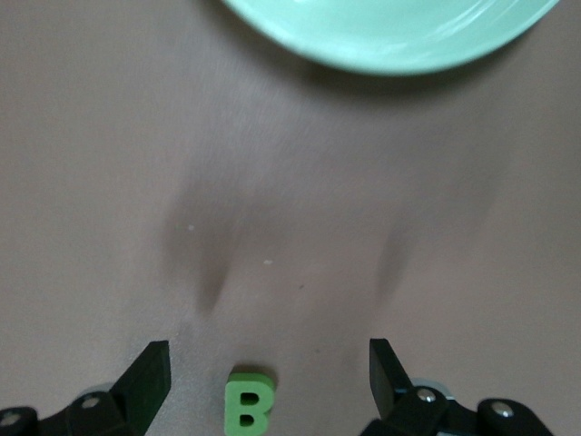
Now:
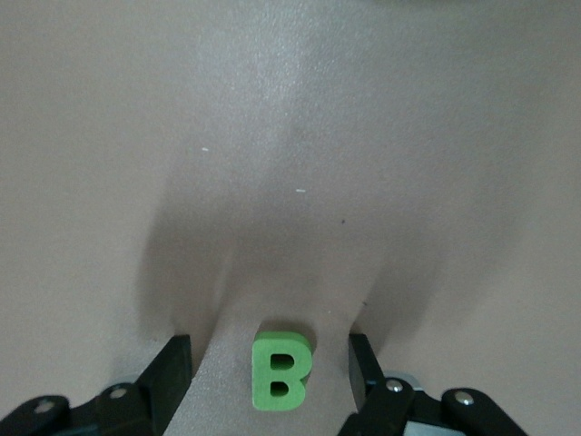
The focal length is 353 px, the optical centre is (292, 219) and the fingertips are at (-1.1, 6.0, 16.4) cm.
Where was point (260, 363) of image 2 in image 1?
[232, 400]
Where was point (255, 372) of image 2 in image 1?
[227, 407]
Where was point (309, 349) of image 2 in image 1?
[271, 388]
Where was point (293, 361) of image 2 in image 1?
[258, 399]
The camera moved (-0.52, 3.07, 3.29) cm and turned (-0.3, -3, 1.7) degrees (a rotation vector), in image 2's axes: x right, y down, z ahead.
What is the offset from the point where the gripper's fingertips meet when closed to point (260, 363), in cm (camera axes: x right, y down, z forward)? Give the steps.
Same point in image 1: (232, 400)
Lens distortion: small
Corrected for the turn = (232, 400) rotated by (0.3, 3, -1.7) degrees = (256, 398)
Shift in y = 398 − 363 = 35 px
Pixels from centre = 398 − 219 = 179 px
Depth = (focal length × move down − pixels from centre × move ahead) / shift = (353 × 3.07 − 179 × 3.29) / 35 = (1083.71 − 588.91) / 35 = 494.8 / 35 = 14.1 cm
Right of the camera = (x − centre x) × depth / focal length = (260 − 292) × 14.1 / 353 = -1.3 cm
Down from the camera = (y − centre y) × depth / focal length = (363 − 219) × 14.1 / 353 = 5.8 cm
Offset = (right, down, depth) − fingertips = (-1.3, 5.8, 14.1) − (-1.1, 6.0, 16.4) = (-0.2, -0.2, -2.3) cm
If I closed now, would that point be between the fingertips? yes
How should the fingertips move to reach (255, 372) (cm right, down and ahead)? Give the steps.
Same point in image 1: (227, 407)
Lens distortion: small
Corrected for the turn = (227, 407) rotated by (0.3, 3, -1.7) degrees = (252, 405)
Shift in y = 405 − 372 = 33 px
Pixels from centre = 405 − 219 = 186 px
Depth = (focal length × move down − pixels from centre × move ahead) / shift = (353 × 3.07 − 186 × 3.29) / 33 = (1083.71 − 611.94) / 33 = 471.77 / 33 = 14.3 cm
Right of the camera = (x − centre x) × depth / focal length = (255 − 292) × 14.3 / 353 = -1.5 cm
Down from the camera = (y − centre y) × depth / focal length = (372 − 219) × 14.3 / 353 = 6.2 cm
Offset = (right, down, depth) − fingertips = (-1.5, 6.2, 14.3) − (-1.1, 6.0, 16.4) = (-0.4, 0.2, -2.1) cm
If I closed now, would that point be between the fingertips? yes
